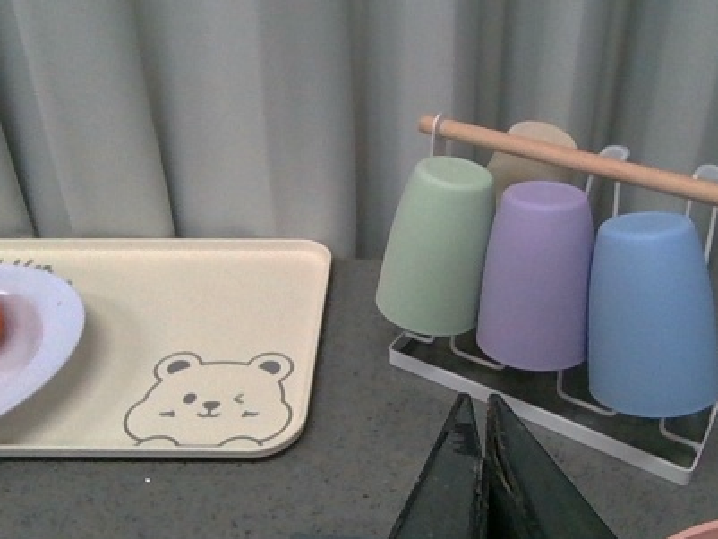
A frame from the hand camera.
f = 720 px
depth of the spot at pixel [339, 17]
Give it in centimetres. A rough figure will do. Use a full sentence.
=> Looking through the camera, the spot at pixel [339, 17] is about 59 centimeters away.
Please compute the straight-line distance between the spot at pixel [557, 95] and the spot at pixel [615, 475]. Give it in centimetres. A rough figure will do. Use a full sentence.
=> The spot at pixel [615, 475] lies at a distance from the spot at pixel [557, 95] of about 33 centimeters.
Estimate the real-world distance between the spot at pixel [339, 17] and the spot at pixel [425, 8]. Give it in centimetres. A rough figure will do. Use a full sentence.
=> A straight line from the spot at pixel [339, 17] to the spot at pixel [425, 8] would be 7 centimeters long.
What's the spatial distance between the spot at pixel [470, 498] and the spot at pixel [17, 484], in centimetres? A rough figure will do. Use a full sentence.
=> The spot at pixel [17, 484] lies at a distance from the spot at pixel [470, 498] of about 47 centimeters.
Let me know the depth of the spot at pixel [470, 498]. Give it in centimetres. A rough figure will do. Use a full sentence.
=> From the lens, the spot at pixel [470, 498] is about 8 centimeters away.
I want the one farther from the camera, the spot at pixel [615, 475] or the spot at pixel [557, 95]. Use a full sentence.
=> Looking at the spot at pixel [615, 475] and the spot at pixel [557, 95], the one further back is the spot at pixel [557, 95].
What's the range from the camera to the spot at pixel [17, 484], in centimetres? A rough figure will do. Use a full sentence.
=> From the lens, the spot at pixel [17, 484] is about 47 centimeters away.
